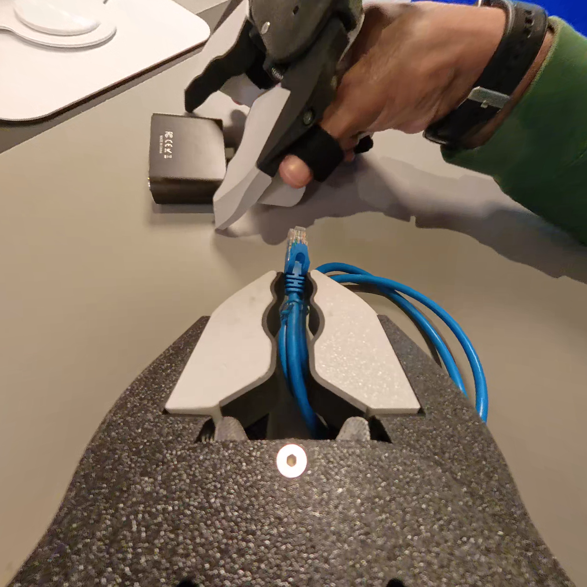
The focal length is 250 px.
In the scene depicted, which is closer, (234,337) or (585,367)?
(234,337)

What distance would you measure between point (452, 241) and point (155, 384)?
0.823ft

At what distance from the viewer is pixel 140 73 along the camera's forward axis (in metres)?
0.224

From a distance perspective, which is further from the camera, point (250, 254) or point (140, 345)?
point (250, 254)

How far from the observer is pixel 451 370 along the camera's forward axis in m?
0.163

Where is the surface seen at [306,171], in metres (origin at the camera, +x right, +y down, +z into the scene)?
(0.008, -0.074, 0.150)

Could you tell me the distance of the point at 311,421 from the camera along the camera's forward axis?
0.109 meters

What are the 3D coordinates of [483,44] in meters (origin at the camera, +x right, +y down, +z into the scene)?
(0.108, -0.141, 0.139)

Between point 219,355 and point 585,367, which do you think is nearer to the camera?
point 219,355

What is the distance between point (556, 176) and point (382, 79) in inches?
5.91

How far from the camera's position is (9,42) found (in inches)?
7.96

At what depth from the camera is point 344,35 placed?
0.379 ft

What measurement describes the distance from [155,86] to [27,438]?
0.276 meters

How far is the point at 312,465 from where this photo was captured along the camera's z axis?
49mm

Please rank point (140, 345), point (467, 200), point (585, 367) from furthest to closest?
point (467, 200) > point (585, 367) > point (140, 345)

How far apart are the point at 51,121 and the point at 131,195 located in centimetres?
9.0

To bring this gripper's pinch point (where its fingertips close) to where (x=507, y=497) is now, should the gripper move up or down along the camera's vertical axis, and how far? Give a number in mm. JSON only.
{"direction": "down", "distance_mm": 50}

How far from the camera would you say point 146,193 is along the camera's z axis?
181 mm

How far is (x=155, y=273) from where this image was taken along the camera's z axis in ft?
0.528

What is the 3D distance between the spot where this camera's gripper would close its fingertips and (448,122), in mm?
154

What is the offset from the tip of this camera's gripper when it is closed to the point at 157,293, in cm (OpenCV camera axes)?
(-8.6, 1.0, 1.3)

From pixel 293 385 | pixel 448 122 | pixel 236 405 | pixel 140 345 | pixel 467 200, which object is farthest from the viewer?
pixel 467 200

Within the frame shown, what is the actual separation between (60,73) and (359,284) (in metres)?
0.296

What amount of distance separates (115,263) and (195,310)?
0.196 ft

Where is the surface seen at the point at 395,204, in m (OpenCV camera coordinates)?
(0.094, -0.082, 0.227)

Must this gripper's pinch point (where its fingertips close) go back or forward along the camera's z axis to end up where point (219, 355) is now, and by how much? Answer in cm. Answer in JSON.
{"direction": "back", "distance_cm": 6.6}

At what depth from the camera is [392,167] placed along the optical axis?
0.801 feet
